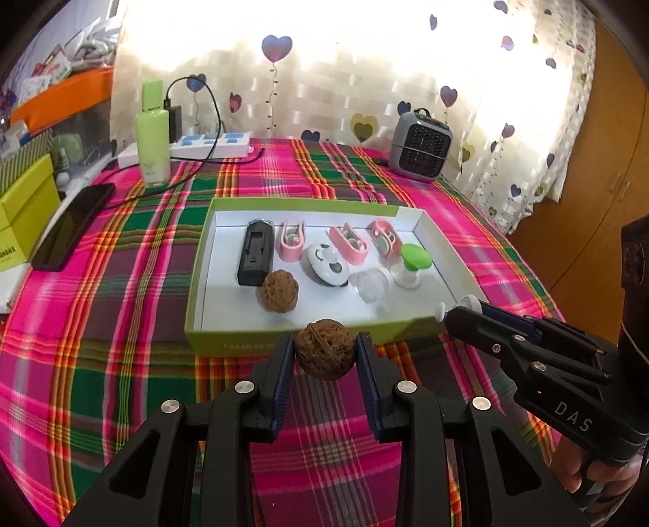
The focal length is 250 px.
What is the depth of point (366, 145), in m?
0.555
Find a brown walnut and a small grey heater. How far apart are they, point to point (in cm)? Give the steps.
Brown walnut: pixel (325, 354), depth ≈ 10.6 cm
Small grey heater: pixel (420, 148), depth ≈ 39.8 cm
Offset across the image ≈ 32.5 cm
Depth offset = 39.8 - 10.6 = 29.2 cm
Straight-line distance = √(offset across the image² + depth offset²) = √(32.5² + 29.2²) = 43.7 cm
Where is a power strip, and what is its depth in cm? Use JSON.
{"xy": [208, 143], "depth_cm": 34.6}
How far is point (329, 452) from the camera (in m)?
0.125
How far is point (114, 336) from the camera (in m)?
0.138
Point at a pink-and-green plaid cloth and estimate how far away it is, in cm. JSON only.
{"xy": [122, 324], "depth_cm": 14.7}
